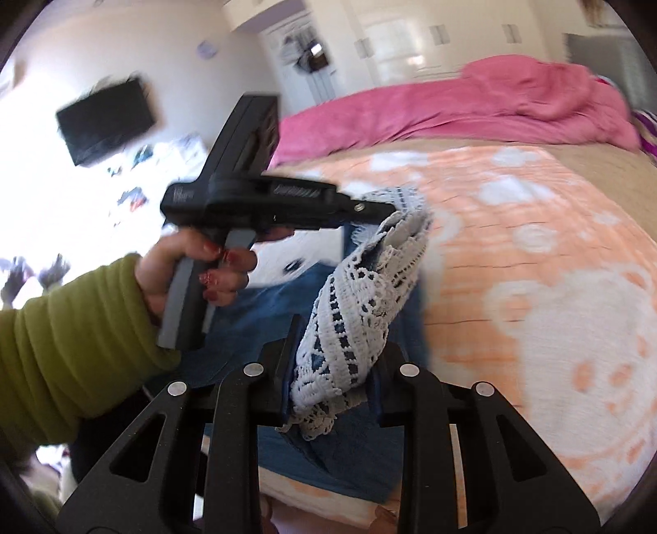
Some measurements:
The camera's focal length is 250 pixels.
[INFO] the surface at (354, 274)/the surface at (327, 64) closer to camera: The surface at (354, 274)
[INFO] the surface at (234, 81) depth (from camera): 2.13 meters
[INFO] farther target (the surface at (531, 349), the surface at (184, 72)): The surface at (184, 72)
